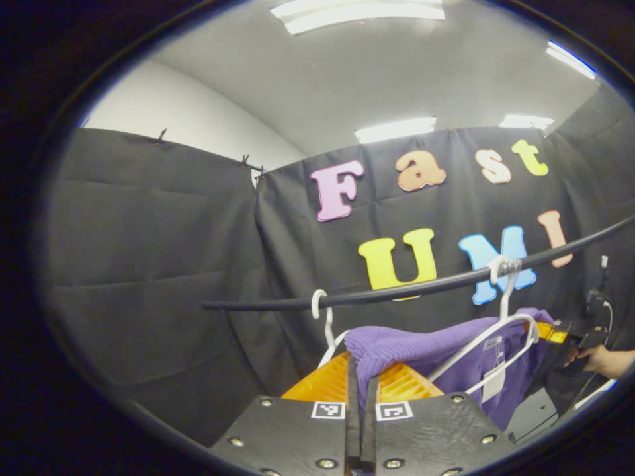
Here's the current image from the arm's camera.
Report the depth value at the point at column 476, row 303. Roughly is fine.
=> 60 centimeters
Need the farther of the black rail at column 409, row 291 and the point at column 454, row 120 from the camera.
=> the point at column 454, row 120
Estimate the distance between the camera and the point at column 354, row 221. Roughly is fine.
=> 97 centimeters
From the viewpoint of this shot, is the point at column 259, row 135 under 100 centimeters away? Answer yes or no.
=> no
